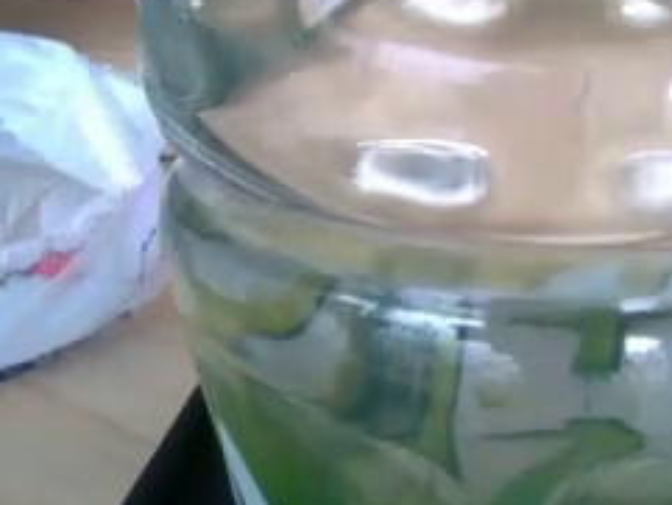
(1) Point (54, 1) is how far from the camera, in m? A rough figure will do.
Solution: 0.85
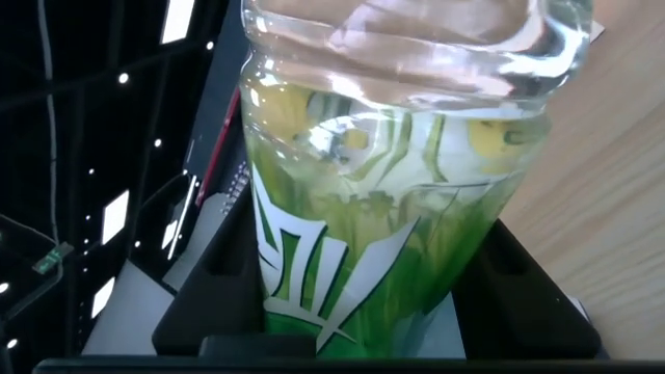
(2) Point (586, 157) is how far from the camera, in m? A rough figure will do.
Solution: 0.23
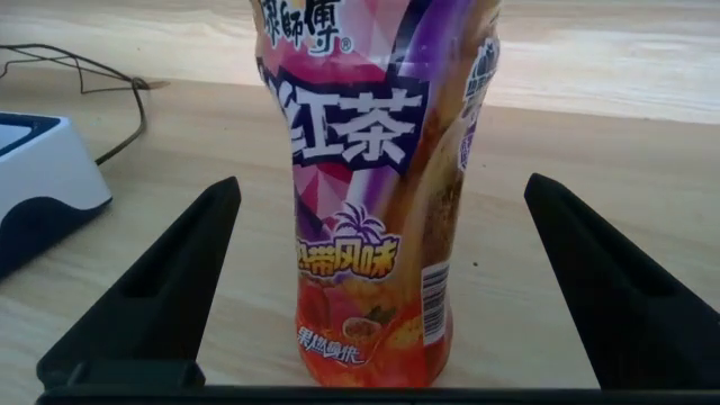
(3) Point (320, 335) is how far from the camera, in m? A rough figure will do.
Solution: 0.13
